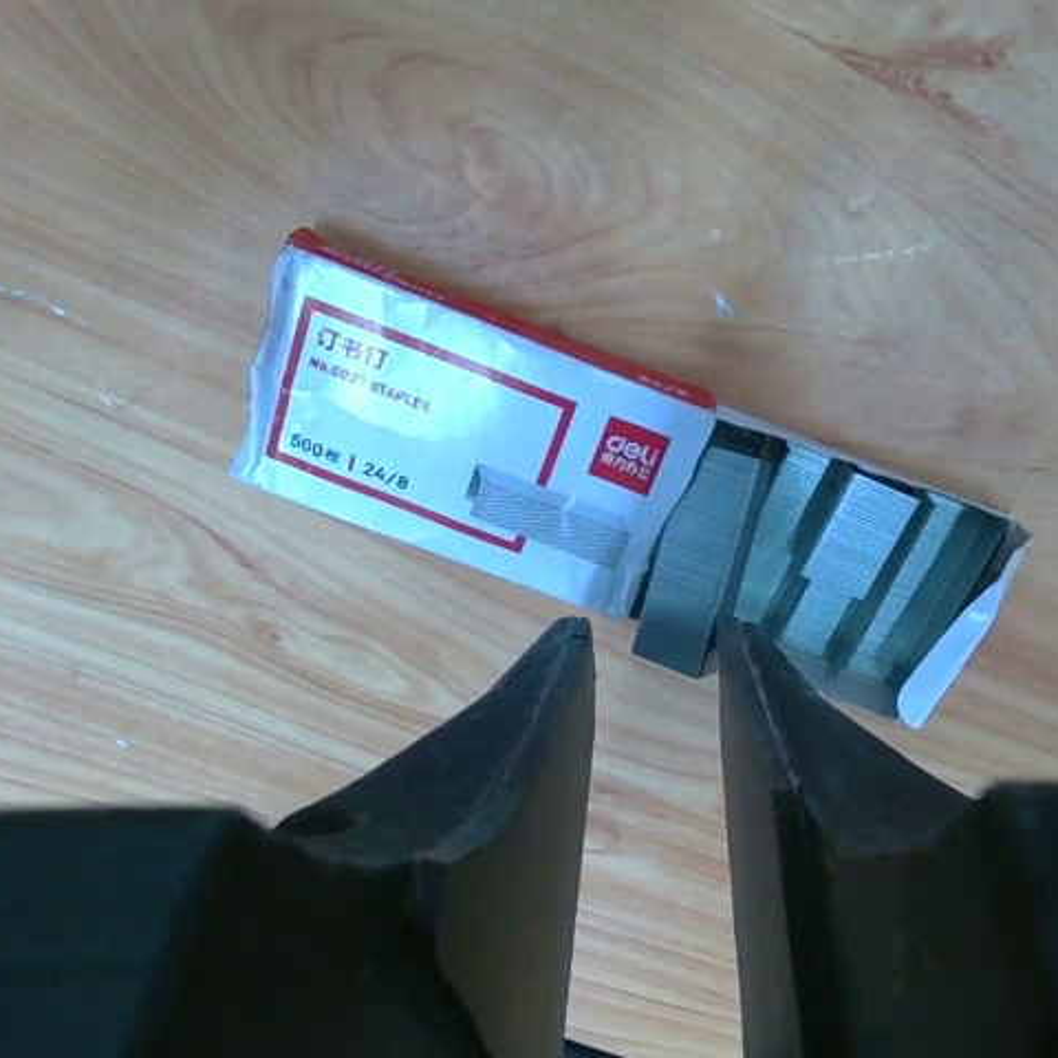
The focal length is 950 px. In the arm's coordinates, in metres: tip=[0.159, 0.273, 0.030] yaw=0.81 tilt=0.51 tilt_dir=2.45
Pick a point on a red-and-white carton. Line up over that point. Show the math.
Red-and-white carton: at (437, 430)
Going straight down, the gripper lands at: (617, 628)
Gap right in the image ≈ -0.027 m
Gap up in the image ≈ 0.032 m
Image right, in the arm's axes = (cos(yaw), sin(yaw)) = (cos(0.81), sin(0.81)) = (0.689, 0.724)
Image up, in the arm's axes = (-sin(yaw), cos(yaw)) = (-0.724, 0.689)
Move = gap right × image right + gap up × image up = -0.027 × (0.689, 0.724) + 0.032 × (-0.724, 0.689) = (-0.042, 0.002) m
Goal = tip + move = (0.159, 0.273) + (-0.042, 0.002) = (0.117, 0.275) m
Length of the move = √((-0.042)² + 0.002²) = 0.042 m
Lined up before the move (within 0.02 m)? 0.042 ≥ 0.02, so no
